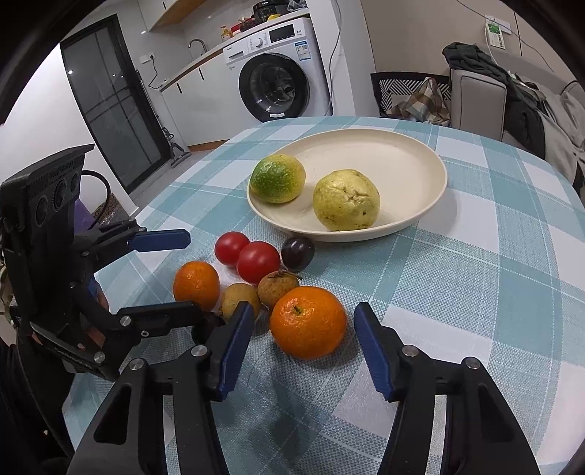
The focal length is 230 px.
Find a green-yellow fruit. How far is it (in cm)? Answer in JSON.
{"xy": [346, 200], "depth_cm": 14.0}
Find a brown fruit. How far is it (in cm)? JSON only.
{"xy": [277, 284], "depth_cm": 13.4}
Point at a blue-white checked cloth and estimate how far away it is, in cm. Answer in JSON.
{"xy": [486, 279], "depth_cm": 11.9}
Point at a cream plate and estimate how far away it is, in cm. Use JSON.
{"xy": [409, 175], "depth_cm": 20.2}
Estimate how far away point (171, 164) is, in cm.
192.0
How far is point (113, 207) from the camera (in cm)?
110.6
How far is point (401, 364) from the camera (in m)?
0.071
